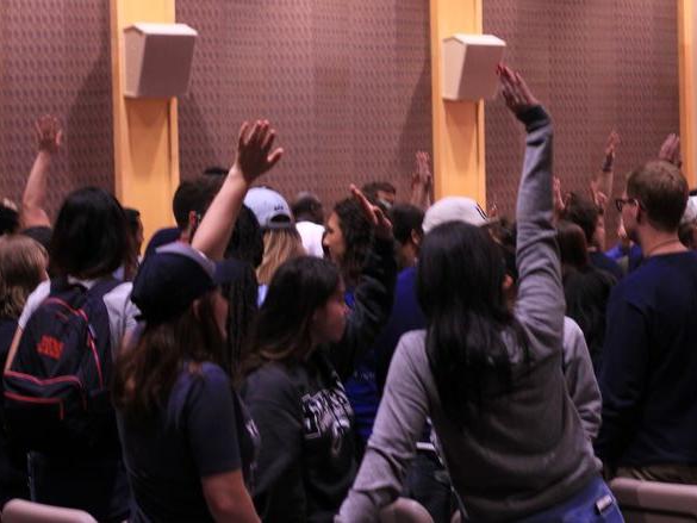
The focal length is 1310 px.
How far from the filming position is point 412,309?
4283 millimetres

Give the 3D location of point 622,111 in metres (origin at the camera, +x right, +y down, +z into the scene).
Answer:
(2.31, -1.26, 11.05)

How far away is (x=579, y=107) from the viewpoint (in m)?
10.7

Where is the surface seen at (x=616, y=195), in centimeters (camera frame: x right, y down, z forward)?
(226, -55, 1106)

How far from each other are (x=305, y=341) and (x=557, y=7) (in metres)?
7.90

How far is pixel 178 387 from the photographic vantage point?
255 cm

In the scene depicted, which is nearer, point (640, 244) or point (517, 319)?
point (517, 319)

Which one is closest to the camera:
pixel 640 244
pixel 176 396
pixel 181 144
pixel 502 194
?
pixel 176 396

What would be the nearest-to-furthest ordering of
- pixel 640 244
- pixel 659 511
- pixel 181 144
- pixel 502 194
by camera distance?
pixel 659 511
pixel 640 244
pixel 181 144
pixel 502 194

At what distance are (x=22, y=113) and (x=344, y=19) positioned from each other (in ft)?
8.43

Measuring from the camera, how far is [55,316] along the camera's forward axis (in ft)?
10.9

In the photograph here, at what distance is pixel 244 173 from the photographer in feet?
9.92

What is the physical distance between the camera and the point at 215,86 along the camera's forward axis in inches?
336

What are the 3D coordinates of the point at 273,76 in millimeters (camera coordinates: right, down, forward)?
(-504, -1240, 8834)

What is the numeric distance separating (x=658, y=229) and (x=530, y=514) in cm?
150

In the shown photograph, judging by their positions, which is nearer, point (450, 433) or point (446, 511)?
point (450, 433)

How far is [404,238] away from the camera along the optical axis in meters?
4.87

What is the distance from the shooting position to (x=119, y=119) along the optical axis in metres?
8.07

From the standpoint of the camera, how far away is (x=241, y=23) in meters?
8.68

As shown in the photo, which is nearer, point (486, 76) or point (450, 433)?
point (450, 433)

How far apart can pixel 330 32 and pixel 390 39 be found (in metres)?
0.54

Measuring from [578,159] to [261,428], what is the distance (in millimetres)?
8026

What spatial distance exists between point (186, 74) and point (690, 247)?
3584 mm
